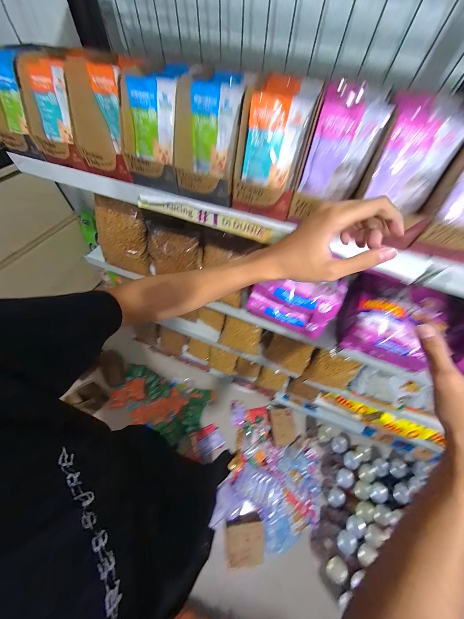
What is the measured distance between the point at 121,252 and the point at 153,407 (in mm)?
988

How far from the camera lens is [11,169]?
2.499ft

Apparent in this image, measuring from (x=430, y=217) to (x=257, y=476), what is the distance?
1.251m

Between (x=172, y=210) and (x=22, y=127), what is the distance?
338 mm

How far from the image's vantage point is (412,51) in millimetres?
447

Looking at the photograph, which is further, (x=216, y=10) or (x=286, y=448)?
(x=286, y=448)

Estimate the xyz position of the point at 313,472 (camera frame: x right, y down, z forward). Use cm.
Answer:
(42.9, 85.6, 107.2)

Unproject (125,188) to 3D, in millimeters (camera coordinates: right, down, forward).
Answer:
(-210, -238, 404)

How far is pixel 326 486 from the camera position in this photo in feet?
3.475

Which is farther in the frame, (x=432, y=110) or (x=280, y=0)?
(x=280, y=0)

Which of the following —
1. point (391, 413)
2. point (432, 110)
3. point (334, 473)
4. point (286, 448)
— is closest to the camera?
point (432, 110)

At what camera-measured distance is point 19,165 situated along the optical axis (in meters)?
0.450

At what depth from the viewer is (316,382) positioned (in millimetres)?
769

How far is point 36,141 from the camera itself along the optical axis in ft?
1.294

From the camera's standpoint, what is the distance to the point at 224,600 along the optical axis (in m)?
0.843

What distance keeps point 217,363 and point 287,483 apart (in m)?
0.706

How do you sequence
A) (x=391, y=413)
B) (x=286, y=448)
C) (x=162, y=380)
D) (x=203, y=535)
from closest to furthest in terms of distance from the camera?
(x=203, y=535) < (x=391, y=413) < (x=286, y=448) < (x=162, y=380)

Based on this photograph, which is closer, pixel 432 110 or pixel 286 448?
pixel 432 110

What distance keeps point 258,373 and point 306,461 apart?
56.9 centimetres

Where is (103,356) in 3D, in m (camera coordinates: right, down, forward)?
(-0.785, 0.288, 1.244)

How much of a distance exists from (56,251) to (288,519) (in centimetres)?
172.3

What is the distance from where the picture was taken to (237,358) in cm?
99.2

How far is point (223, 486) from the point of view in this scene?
1.056m
